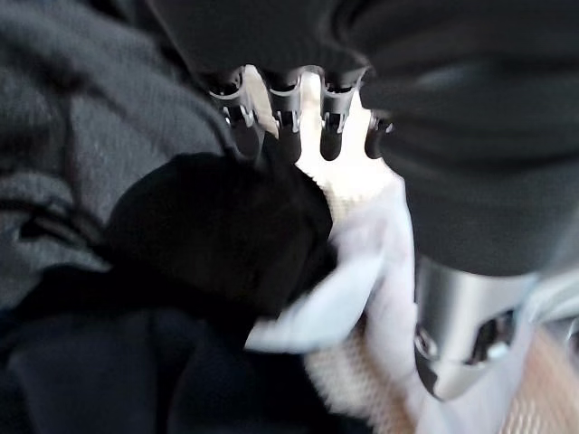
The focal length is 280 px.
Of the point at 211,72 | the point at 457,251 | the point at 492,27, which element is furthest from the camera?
the point at 211,72

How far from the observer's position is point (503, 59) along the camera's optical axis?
0.131 feet

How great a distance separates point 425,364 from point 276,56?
0.098 m

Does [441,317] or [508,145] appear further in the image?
[441,317]

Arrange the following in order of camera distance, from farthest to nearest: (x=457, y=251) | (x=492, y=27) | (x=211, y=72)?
(x=211, y=72), (x=457, y=251), (x=492, y=27)

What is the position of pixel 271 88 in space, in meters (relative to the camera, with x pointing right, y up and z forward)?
(-0.012, 0.071, 0.138)

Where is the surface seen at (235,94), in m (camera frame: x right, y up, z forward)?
(-0.027, 0.062, 0.126)

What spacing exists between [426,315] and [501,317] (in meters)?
0.017

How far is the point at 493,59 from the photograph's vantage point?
4.0 cm

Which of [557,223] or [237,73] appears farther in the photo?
[237,73]

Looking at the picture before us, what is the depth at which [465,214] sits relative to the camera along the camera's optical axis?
0.058 meters

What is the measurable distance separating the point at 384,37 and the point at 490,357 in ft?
0.277

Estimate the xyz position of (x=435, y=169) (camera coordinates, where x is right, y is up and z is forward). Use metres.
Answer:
(0.028, 0.013, 0.056)

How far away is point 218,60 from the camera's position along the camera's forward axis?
74mm

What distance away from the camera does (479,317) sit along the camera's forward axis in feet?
0.237

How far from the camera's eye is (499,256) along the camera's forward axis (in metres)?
0.060

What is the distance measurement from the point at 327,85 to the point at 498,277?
111mm

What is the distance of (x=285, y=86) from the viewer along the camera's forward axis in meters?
0.134

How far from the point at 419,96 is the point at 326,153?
0.126m

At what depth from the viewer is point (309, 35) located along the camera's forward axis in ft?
0.192

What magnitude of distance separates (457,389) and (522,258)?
0.056 meters

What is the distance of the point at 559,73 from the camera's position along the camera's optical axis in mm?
39
